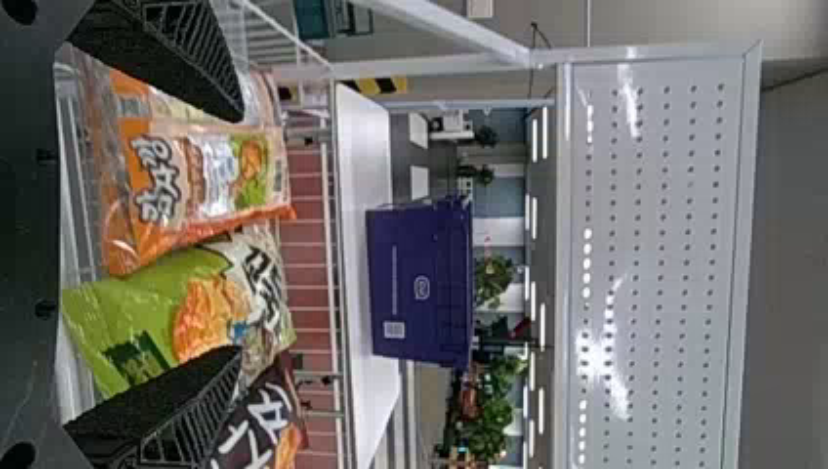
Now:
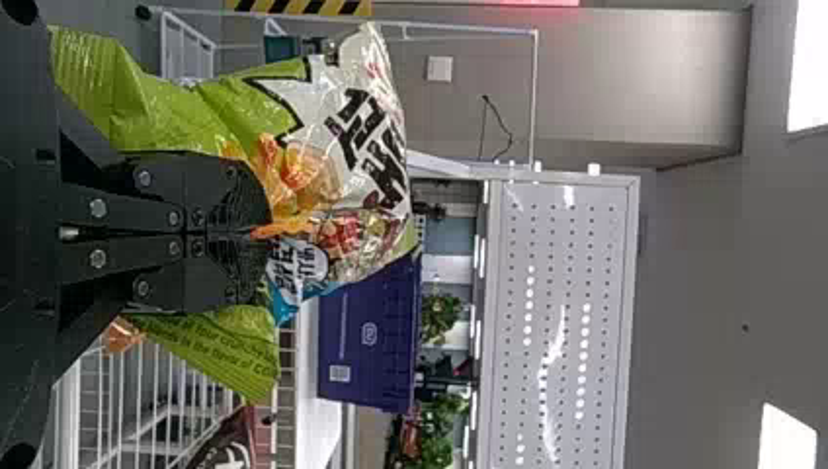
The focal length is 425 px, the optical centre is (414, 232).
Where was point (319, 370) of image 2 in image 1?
[373, 325]
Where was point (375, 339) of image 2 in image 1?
[429, 293]
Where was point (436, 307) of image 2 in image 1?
[489, 270]
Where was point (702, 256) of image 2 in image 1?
[794, 192]
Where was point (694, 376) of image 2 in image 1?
[784, 326]
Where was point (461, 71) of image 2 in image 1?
[505, 4]
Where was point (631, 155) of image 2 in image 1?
hidden
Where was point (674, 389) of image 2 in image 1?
[760, 341]
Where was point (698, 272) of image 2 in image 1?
[789, 210]
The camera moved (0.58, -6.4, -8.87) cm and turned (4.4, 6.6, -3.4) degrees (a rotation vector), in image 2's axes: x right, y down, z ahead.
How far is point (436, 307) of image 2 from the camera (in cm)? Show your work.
Same point in image 1: (489, 270)
Lens distortion: small
Corrected for the turn = (489, 270) rotated by (-4.4, -6.6, 3.4) degrees = (436, 305)
Parallax in y = 305 - 307 = -2 px, too small to triangulate
Estimated depth ~ 919.5 cm
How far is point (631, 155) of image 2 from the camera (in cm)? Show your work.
Same point in image 1: hidden, so can't triangulate
Estimated depth ~ 236.3 cm
